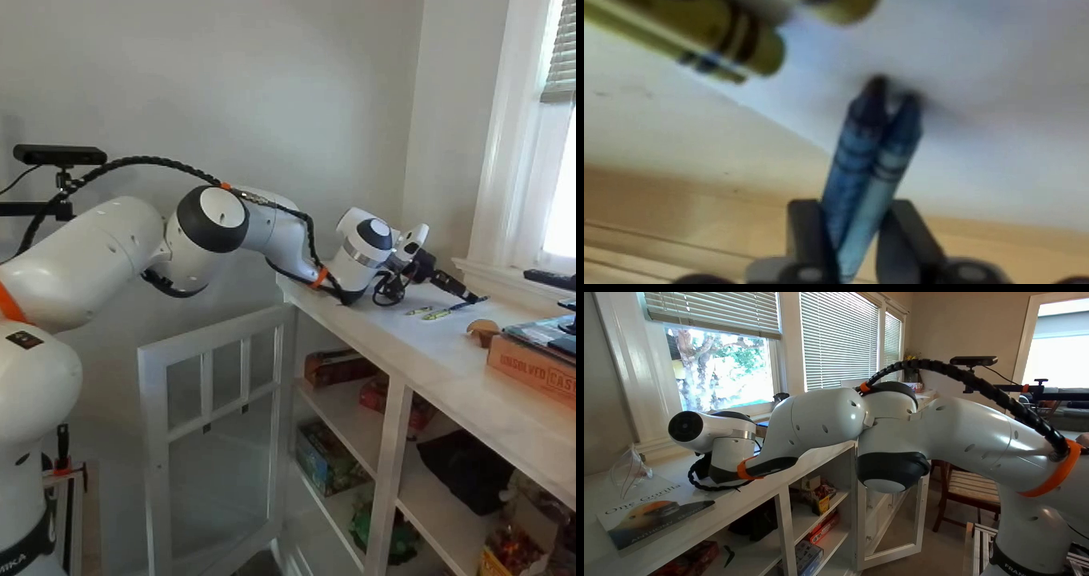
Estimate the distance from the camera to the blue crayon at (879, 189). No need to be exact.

6in

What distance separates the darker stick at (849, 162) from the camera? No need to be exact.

6in

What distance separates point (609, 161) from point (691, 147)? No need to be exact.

4in

